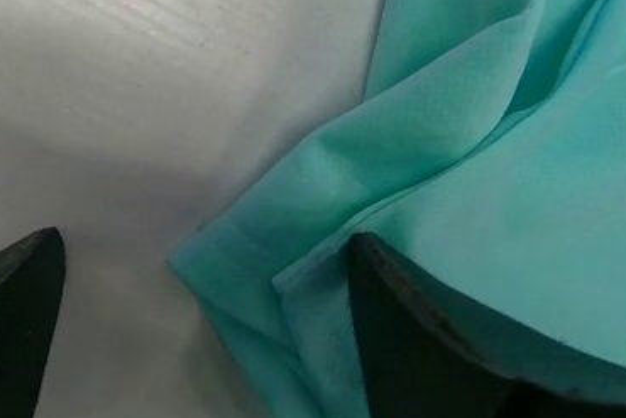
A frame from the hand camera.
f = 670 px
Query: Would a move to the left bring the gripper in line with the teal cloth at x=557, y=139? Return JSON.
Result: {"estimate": false}
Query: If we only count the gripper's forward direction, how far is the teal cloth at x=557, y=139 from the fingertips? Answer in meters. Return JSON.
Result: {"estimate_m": 0.039}
